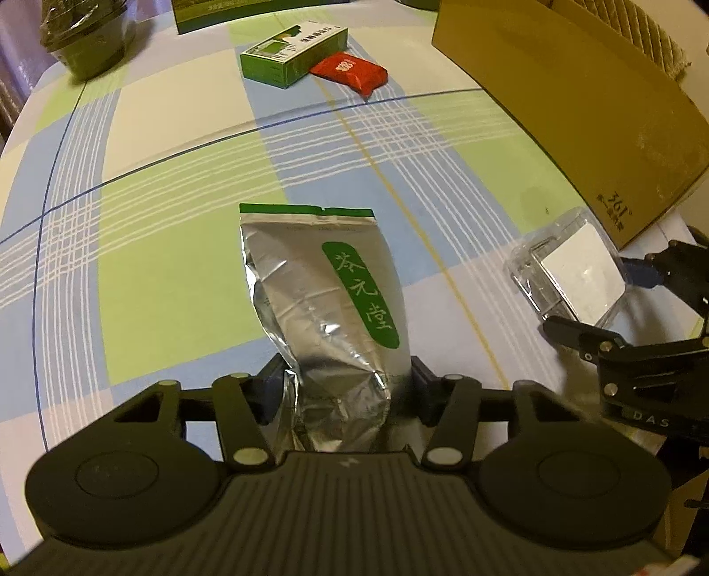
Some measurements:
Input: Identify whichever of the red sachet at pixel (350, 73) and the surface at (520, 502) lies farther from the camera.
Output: The red sachet at pixel (350, 73)
